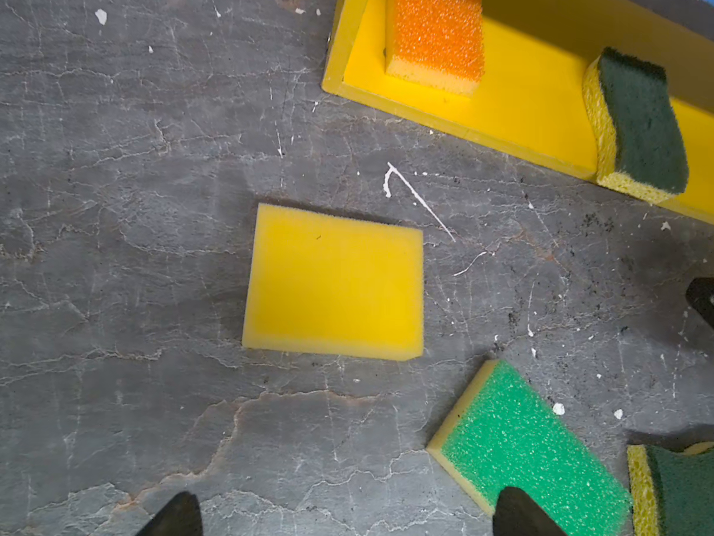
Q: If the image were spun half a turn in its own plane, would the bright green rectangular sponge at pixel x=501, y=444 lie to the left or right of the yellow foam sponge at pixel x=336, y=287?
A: left
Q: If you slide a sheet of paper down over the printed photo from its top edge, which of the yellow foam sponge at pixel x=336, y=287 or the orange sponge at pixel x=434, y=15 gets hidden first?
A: the orange sponge
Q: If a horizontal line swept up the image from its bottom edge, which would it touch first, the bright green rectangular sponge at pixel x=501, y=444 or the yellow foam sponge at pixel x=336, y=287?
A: the bright green rectangular sponge
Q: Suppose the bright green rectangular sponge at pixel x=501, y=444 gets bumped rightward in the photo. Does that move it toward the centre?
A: no
